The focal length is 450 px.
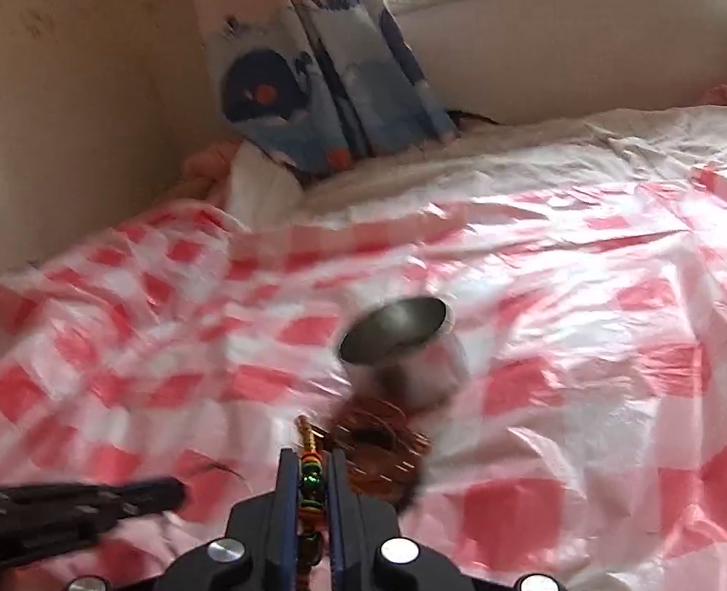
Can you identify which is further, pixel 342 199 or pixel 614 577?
pixel 342 199

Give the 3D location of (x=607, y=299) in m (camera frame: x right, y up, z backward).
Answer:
(0.214, 0.003, -0.351)

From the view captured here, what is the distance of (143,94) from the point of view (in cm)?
122.3

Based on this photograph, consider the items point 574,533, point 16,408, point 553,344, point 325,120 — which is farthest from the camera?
point 325,120

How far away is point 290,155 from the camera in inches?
40.27

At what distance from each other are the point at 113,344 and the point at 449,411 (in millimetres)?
454

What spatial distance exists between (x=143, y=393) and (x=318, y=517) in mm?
400

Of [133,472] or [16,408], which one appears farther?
[16,408]

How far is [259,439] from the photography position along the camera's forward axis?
1.019 ft

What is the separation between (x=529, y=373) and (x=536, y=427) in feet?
0.172

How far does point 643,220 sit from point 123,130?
1318mm

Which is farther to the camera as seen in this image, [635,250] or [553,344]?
[635,250]

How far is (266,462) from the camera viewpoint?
290 mm

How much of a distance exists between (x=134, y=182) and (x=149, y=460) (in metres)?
1.095

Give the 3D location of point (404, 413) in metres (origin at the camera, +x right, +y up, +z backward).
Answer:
(0.032, -0.088, -0.328)

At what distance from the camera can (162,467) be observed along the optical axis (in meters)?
0.314

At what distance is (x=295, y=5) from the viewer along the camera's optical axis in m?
0.917

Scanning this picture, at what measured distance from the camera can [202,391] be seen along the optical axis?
0.395 m

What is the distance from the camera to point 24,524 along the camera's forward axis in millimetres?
125

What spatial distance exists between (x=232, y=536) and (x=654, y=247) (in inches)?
18.82

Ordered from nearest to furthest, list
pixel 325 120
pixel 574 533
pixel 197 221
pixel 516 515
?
pixel 574 533
pixel 516 515
pixel 197 221
pixel 325 120

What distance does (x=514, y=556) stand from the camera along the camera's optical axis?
0.609ft

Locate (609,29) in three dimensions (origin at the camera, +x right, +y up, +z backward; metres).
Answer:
(0.649, 0.705, -0.878)
